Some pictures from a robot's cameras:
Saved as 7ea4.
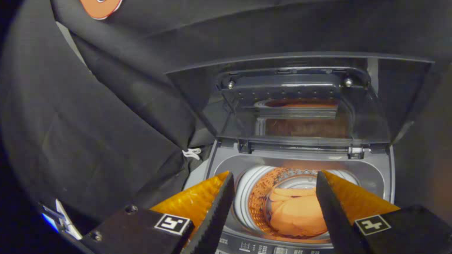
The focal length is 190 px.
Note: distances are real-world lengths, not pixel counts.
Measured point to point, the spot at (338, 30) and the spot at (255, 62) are fifteen inches apart.
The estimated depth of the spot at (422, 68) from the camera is four inches.
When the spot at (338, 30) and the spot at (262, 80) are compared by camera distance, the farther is the spot at (338, 30).
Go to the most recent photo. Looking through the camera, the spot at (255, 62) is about eight inches away.
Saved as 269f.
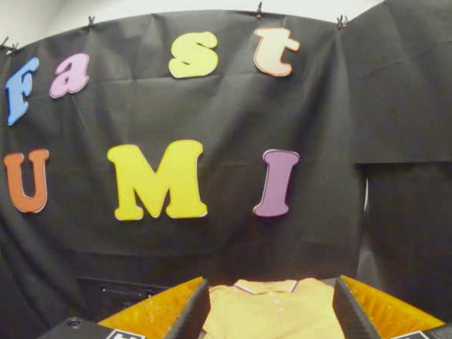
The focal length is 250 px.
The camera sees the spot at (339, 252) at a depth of thirty-two inches.
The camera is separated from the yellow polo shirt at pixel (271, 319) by fifteen inches.
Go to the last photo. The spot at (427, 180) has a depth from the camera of twenty-one inches.
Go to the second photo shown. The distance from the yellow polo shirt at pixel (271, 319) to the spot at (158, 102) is thirty-four inches.
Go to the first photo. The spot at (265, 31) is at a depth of eighteen inches.
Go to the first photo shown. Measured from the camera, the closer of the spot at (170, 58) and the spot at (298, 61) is the spot at (298, 61).
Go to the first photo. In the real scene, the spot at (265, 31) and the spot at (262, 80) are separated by thirteen inches, point to point.
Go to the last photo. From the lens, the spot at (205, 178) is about thirty-five inches away.
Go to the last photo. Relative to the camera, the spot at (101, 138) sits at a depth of thirty-four inches.
